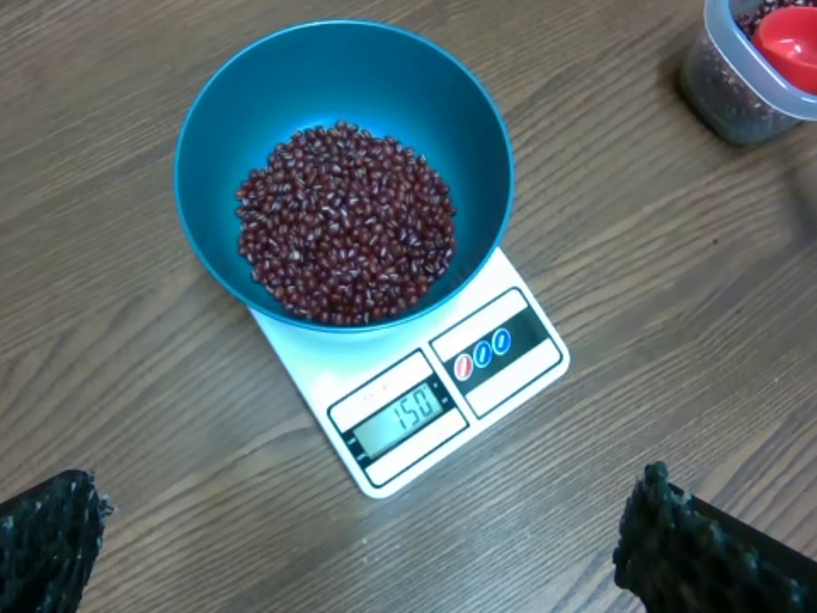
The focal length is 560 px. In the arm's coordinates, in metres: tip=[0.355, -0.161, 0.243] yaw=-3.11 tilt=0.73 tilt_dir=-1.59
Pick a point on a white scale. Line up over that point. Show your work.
White scale: pixel (409, 385)
Going straight down, the gripper lands at: (350, 475)
Gap right in the image: about 0.034 m
Gap up in the image: about 0.052 m
Image right, in the arm's axes = (cos(yaw), sin(yaw)) = (cos(-3.11), sin(-3.11)) = (-1.000, -0.032)
Image up, in the arm's axes = (-sin(yaw), cos(yaw)) = (0.032, -1.000)
Move = gap right * image right + gap up * image up = 0.034 * (-1.000, -0.032) + 0.052 * (0.032, -1.000) = (-0.032, -0.053) m
Target = tip + move = (0.355, -0.161) + (-0.032, -0.053) = (0.323, -0.214) m
Distance to move = sqrt((-0.032)^2 + (-0.053)^2) = 0.062 m
Lined up already (within 0.02 m)? 0.062 >= 0.02, so no
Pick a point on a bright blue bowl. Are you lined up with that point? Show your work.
Bright blue bowl: pixel (359, 74)
Going straight down, the gripper lands at: (350, 475)
Gap right in the image: about 0.000 m
Gap up in the image: about 0.223 m
Image right, in the arm's axes = (cos(yaw), sin(yaw)) = (cos(-3.11), sin(-3.11)) = (-1.000, -0.032)
Image up, in the arm's axes = (-sin(yaw), cos(yaw)) = (0.032, -1.000)
Move = gap right * image right + gap up * image up = 0.000 * (-1.000, -0.032) + 0.223 * (0.032, -1.000) = (0.007, -0.223) m
Target = tip + move = (0.355, -0.161) + (0.007, -0.223) = (0.362, -0.384) m
Distance to move = sqrt(0.007^2 + (-0.223)^2) = 0.223 m
Lined up (within 0.02 m)? 0.223 >= 0.02, so no
